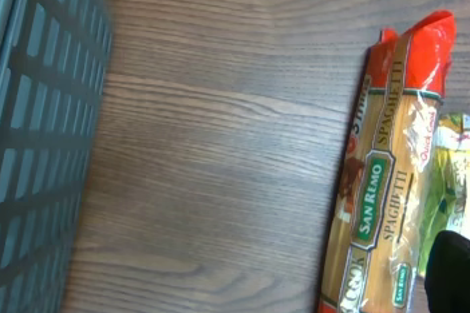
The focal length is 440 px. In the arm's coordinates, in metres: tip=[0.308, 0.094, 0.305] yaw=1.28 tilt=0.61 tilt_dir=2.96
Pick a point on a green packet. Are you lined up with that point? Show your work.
Green packet: pixel (463, 138)
Going straight down, the gripper lands at: (214, 188)
Error right in the image ~ 0.200 m
Error up in the image ~ 0.044 m
Image right, in the arm's axes = (cos(yaw), sin(yaw)) = (cos(1.28), sin(1.28)) = (0.287, 0.958)
Image up, in the arm's axes = (-sin(yaw), cos(yaw)) = (-0.958, 0.287)
Move = error right * image right + error up * image up = 0.200 * (0.287, 0.958) + 0.044 * (-0.958, 0.287) = (0.015, 0.204) m
Target = tip + move = (0.308, 0.094) + (0.015, 0.204) = (0.323, 0.298) m
Length of the move = sqrt(0.015**2 + 0.204**2) = 0.205 m
Lined up (within 0.02 m)? 0.205 >= 0.02, so no
